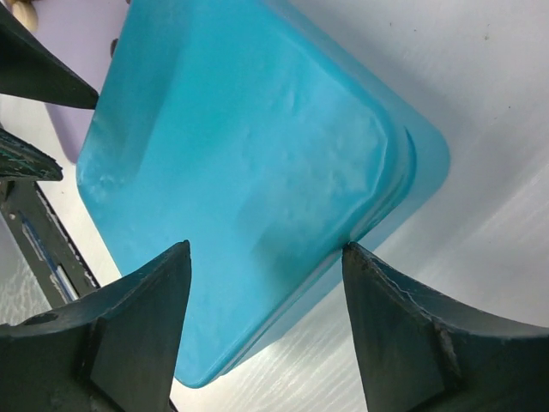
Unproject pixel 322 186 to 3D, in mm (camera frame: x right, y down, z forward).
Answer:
(19, -7, 142)

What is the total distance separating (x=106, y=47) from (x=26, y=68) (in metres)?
0.123

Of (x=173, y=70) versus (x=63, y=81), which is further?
(x=63, y=81)

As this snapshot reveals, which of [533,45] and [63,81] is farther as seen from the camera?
[63,81]

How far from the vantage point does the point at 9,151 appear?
18.7 centimetres

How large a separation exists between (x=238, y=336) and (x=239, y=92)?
0.113m

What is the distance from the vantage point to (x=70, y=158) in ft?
1.266

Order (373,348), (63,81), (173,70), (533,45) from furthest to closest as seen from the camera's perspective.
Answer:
1. (63,81)
2. (173,70)
3. (533,45)
4. (373,348)

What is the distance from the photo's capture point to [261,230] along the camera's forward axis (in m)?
0.163

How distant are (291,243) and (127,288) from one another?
7.5cm

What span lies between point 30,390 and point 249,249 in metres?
0.118

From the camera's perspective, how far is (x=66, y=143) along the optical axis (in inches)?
15.34

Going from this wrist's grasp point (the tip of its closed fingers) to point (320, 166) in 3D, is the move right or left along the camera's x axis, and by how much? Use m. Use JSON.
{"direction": "right", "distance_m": 0.021}

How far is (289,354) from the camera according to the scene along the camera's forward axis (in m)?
0.250

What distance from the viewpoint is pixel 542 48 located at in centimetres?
14.9

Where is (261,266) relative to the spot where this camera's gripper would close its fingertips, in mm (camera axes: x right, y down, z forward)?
(-2, 9, 15)

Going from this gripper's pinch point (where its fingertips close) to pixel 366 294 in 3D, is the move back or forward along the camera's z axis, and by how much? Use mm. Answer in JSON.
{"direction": "back", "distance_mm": 40}

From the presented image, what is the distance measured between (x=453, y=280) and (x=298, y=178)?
9.6 centimetres

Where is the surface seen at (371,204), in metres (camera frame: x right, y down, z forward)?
(0.034, 0.000, 0.131)

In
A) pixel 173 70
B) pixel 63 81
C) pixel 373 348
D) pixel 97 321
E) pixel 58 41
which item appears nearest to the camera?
pixel 97 321

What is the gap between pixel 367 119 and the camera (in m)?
0.129

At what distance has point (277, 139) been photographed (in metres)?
0.154

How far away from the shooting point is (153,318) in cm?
9.8

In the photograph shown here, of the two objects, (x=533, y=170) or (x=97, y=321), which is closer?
(x=97, y=321)

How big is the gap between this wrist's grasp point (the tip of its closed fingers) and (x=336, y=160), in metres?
0.045

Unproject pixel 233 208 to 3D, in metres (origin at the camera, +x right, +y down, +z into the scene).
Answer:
(-0.019, 0.001, 0.173)

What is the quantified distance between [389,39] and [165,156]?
0.429ft
